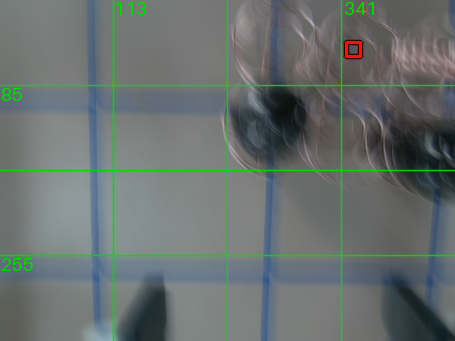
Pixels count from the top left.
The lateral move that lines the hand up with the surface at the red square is 13.0 cm to the right.
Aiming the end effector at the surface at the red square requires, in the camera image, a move up.
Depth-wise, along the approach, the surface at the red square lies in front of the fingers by 33.3 cm.
